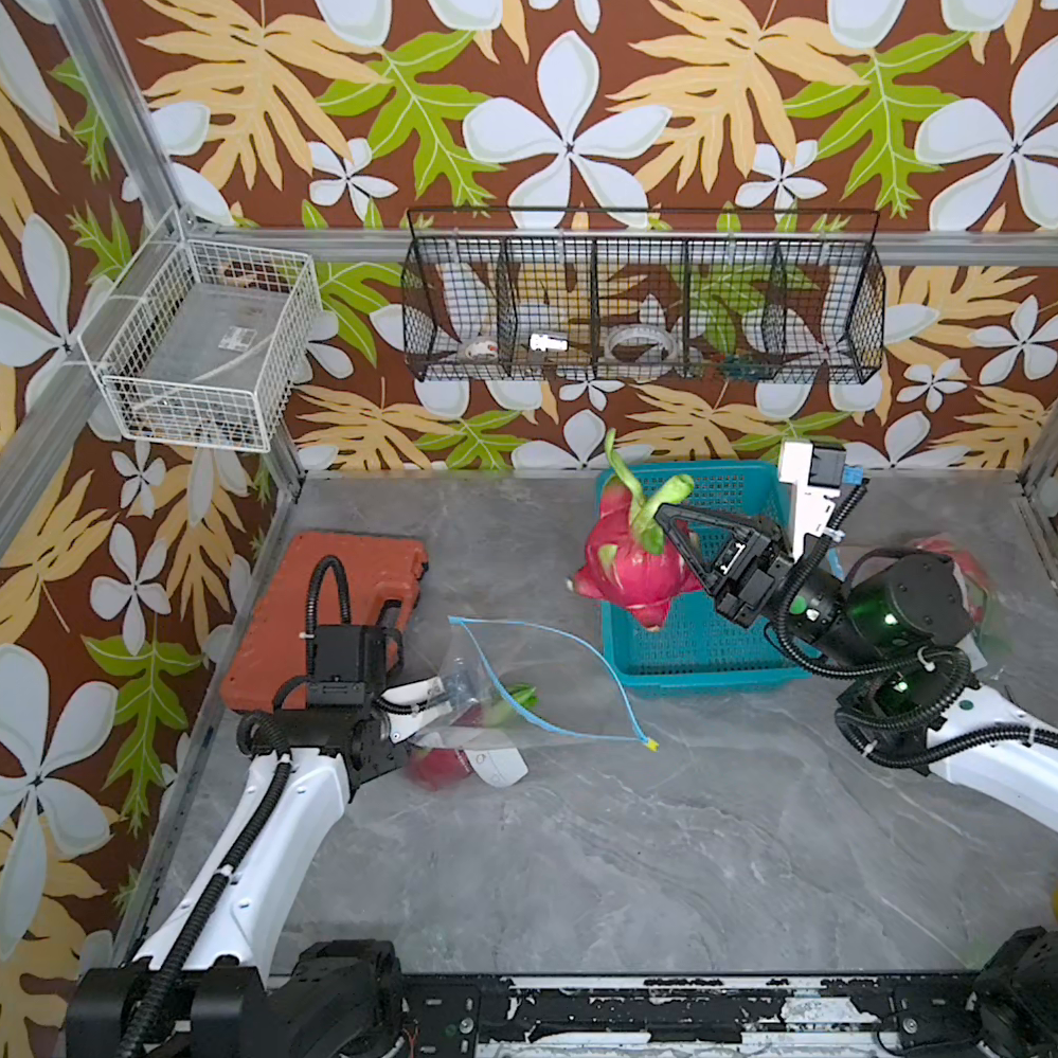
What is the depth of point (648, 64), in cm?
79.5
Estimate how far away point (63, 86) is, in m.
0.76
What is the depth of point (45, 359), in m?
0.73
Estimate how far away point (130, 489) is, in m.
0.87
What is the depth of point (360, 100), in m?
0.83
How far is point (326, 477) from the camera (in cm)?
125.1
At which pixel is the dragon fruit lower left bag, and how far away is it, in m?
(443, 767), 0.825 m
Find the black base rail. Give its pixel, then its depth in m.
(461, 1019), 0.756 m
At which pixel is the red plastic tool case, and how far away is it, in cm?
(377, 574), 103.5 cm
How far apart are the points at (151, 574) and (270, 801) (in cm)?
51.8
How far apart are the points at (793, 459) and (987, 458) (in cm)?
81.9
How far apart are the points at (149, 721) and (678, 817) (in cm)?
62.6
